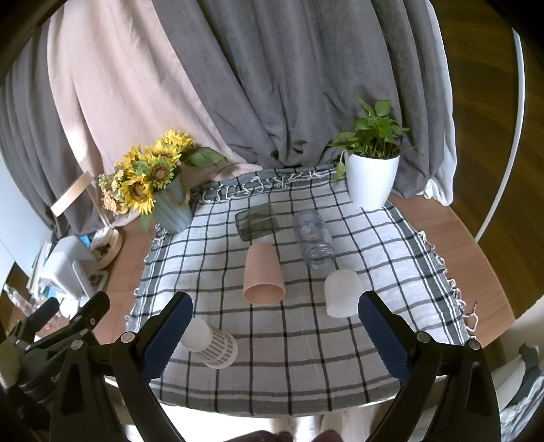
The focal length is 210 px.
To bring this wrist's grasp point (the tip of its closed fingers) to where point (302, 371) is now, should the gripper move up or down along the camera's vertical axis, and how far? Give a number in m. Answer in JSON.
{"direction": "down", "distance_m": 0.183}

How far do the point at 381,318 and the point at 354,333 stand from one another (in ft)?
0.906

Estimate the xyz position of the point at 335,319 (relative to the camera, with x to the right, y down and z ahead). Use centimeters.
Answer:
(10.6, 15.0, 33.2)

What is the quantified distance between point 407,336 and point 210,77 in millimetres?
587

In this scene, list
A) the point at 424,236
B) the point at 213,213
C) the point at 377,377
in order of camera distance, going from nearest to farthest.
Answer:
the point at 377,377, the point at 424,236, the point at 213,213

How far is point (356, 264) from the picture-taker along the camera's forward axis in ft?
1.324

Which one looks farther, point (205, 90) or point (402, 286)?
point (205, 90)

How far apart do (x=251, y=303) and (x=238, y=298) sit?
41 mm

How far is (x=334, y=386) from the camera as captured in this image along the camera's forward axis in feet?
0.817

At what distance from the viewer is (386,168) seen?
1.337 feet

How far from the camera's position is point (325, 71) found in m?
0.423

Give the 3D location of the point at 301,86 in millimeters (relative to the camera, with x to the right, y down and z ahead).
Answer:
(64, -345, 405)

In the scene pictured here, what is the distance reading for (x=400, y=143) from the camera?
463 mm

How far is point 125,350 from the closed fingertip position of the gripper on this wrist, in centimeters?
9.4

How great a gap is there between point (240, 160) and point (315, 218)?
385 mm

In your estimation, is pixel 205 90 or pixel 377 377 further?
pixel 205 90

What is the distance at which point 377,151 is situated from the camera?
0.438 metres

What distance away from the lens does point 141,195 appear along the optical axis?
1.315 feet

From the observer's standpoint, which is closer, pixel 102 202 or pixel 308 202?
pixel 308 202

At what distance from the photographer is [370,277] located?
37.4 cm

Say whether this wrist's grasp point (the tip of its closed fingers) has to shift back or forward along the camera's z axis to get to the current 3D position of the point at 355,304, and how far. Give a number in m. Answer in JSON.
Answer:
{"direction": "forward", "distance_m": 0.177}

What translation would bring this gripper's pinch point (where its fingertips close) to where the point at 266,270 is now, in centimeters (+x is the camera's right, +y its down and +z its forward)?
(-1.5, 2.9, 22.7)

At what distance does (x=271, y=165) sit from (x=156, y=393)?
2.219ft

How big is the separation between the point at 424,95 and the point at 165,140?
668 mm

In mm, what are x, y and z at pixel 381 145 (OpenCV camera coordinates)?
(256, -209, 420)

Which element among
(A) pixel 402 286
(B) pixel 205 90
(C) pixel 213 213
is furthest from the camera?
(C) pixel 213 213

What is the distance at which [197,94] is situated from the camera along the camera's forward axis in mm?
500
